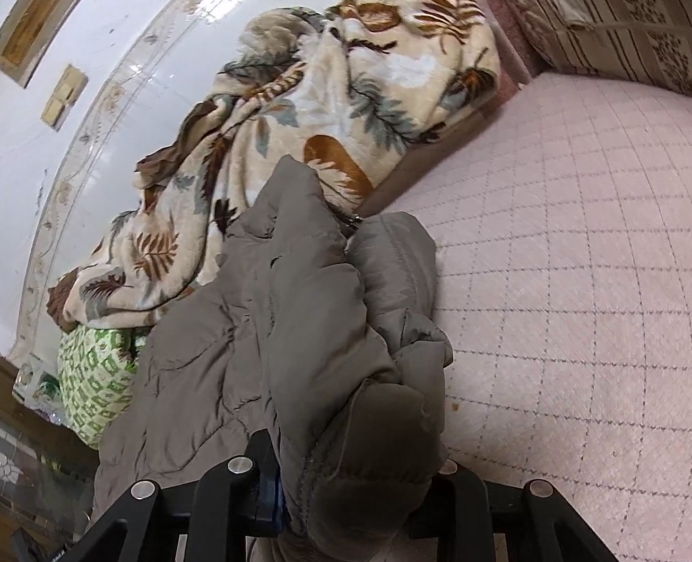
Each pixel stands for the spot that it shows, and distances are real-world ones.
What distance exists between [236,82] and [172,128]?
0.799 ft

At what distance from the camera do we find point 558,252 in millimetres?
207

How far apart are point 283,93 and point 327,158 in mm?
167

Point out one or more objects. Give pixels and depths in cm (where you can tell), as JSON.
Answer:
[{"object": "pink cover", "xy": [608, 323], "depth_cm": 15.1}, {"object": "striped cushion", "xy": [634, 21]}]

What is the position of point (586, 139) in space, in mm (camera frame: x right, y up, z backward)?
(242, 152, -243)

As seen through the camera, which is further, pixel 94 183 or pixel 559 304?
pixel 94 183

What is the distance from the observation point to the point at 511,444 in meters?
0.154

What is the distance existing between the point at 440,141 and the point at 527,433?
1.231ft

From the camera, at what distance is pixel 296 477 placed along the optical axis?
2.49 inches

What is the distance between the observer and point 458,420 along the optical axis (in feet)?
0.623

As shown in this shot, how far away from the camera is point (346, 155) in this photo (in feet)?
1.286

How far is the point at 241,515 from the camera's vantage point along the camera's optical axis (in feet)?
0.189

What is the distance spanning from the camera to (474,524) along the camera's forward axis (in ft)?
0.165

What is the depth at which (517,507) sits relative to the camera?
0.058m

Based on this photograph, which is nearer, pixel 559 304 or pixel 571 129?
pixel 559 304

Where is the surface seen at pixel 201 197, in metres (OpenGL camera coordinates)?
(-0.219, 0.134, -0.458)

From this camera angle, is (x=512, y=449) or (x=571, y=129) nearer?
(x=512, y=449)

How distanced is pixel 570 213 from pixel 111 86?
2.958 feet
